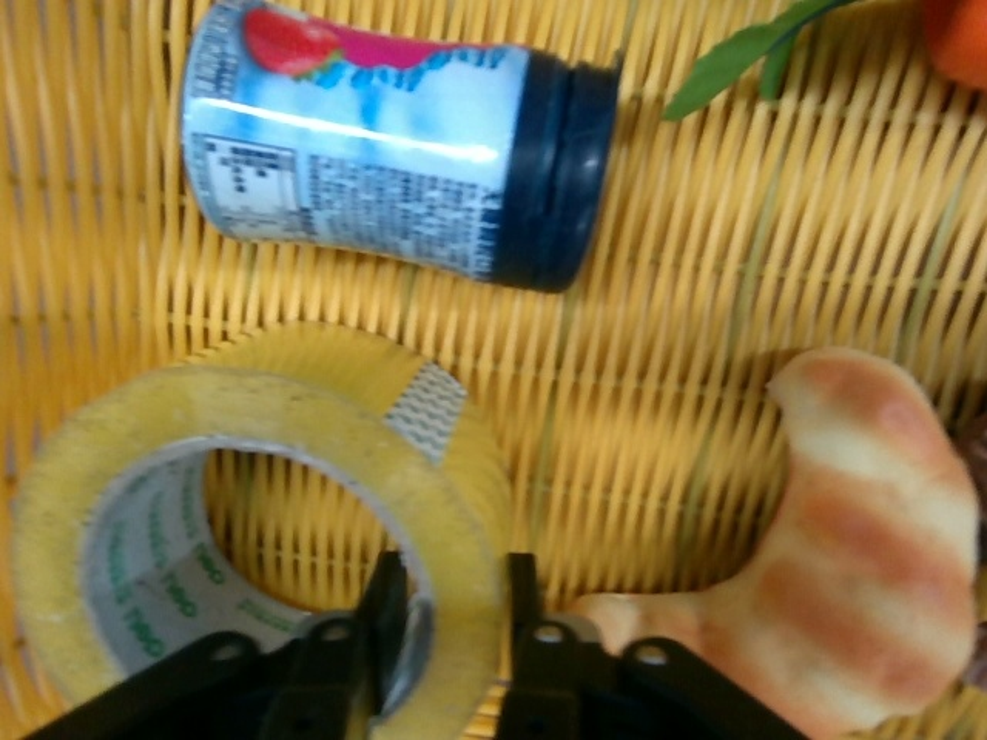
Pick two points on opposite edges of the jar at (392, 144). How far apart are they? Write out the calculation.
Physical size ≈ 7.8 cm
Edge pixels: (183, 110), (603, 179)
Apparent size = sqrt((603 - 183)^2 + (179 - 110)^2) = 426 px
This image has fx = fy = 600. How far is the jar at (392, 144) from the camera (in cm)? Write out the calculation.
Depth = focal length * physical size / apparent size = 600 * 7.8 / 426 = 11.0 cm
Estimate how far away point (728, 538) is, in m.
0.176
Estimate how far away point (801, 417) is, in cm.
14.9
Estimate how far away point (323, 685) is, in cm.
9.6
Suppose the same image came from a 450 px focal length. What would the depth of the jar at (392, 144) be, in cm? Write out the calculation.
Depth = focal length * physical size / apparent size = 450 * 7.8 / 426 = 8.2 cm
